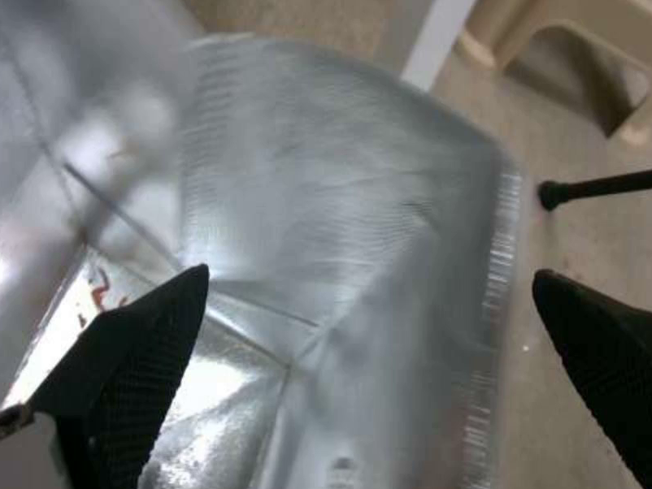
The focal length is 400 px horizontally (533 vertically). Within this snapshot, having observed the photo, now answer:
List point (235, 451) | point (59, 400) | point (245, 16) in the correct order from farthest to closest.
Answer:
point (245, 16)
point (235, 451)
point (59, 400)

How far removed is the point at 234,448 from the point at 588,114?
559mm

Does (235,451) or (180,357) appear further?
(235,451)

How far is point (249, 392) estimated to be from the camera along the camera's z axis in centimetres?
31.0

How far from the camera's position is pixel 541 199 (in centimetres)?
46.1

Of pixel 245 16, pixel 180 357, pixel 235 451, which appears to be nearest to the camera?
pixel 180 357

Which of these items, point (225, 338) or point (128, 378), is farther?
point (225, 338)

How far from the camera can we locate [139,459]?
8.3cm

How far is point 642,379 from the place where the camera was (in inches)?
3.03

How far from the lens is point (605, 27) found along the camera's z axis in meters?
0.489

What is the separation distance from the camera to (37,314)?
0.942 ft

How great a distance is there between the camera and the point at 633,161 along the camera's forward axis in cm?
53.5

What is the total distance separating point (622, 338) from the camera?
0.082 m

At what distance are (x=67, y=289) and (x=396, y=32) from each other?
278 mm

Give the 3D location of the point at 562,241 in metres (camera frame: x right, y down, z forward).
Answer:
(0.273, -0.002, 0.447)

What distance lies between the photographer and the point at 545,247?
436 mm

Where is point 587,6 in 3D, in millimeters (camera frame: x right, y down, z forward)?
(318, -217, 475)

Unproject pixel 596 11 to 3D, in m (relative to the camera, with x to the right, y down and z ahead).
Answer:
(0.330, -0.213, 0.475)

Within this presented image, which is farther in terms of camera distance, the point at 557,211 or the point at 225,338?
the point at 557,211

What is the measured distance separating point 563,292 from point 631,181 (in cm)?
40.7

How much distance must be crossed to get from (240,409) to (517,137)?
403 millimetres

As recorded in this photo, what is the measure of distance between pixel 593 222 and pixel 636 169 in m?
0.131

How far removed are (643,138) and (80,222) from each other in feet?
2.322
